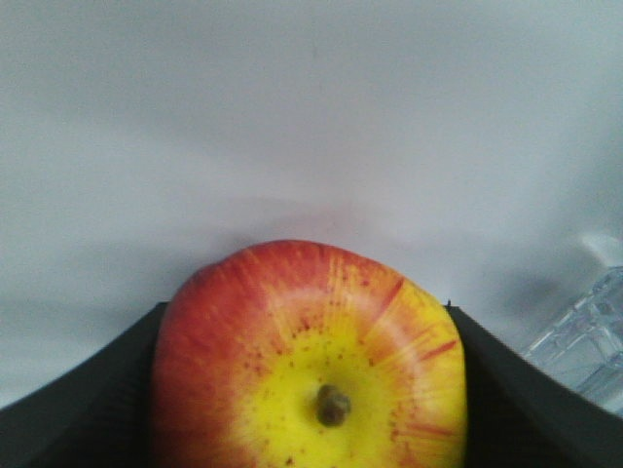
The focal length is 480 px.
How far would the fingers have to move in a straight line to touch the apple at (312, 361)?
(1) 26 mm
(2) 14 mm
(3) 8 mm
1
